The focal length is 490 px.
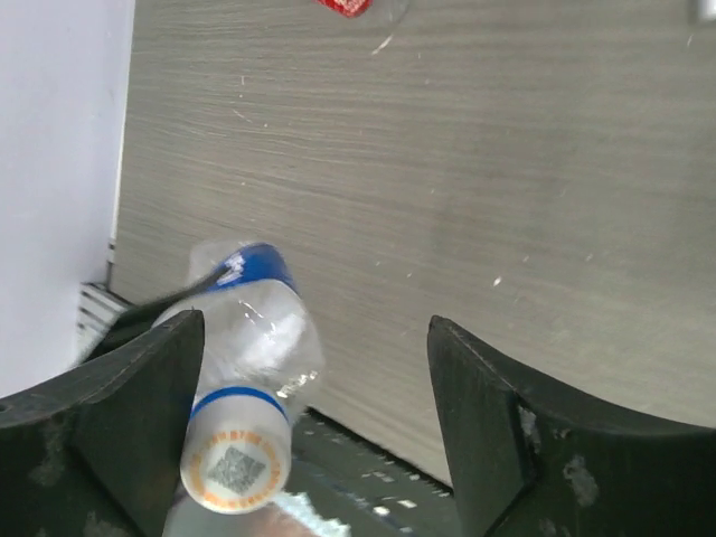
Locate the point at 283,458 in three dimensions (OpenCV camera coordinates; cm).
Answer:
(-2.0, 5.1, 12.9)

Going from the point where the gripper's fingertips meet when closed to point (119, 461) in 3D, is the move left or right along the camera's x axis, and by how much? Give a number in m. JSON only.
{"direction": "left", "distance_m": 0.031}

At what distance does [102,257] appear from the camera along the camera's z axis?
785 mm

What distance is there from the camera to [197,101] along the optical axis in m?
0.601

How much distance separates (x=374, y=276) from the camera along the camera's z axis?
472 millimetres

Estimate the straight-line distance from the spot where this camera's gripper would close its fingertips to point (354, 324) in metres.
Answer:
0.342

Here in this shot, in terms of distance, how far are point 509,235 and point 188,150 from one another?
426 mm

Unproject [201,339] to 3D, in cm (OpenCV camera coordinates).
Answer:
(-4.9, 2.2, 14.7)

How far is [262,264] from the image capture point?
0.774ft

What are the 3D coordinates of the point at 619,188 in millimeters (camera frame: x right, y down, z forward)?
(184, -57, 356)

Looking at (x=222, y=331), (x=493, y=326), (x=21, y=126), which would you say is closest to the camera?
(x=222, y=331)

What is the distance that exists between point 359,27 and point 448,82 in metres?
0.114

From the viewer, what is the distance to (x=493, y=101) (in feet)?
1.311

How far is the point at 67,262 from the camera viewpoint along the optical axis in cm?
75.7

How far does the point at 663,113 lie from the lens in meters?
0.339

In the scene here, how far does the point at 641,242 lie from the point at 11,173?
0.767 m

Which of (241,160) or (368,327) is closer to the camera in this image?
(368,327)

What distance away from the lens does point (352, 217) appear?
48.2 centimetres

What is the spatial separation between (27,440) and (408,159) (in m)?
0.413

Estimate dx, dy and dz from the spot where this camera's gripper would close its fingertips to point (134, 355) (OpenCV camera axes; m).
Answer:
(-0.035, 0.002, -0.047)

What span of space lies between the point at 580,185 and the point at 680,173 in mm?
61

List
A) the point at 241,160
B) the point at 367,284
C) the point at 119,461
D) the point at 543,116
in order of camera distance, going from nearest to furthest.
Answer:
the point at 119,461
the point at 543,116
the point at 367,284
the point at 241,160

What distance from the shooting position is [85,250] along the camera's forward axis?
0.777m

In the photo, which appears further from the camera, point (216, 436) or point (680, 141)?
point (680, 141)

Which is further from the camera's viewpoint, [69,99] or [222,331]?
[69,99]

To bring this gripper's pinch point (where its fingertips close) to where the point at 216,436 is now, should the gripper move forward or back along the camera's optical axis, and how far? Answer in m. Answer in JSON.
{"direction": "back", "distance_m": 0.021}
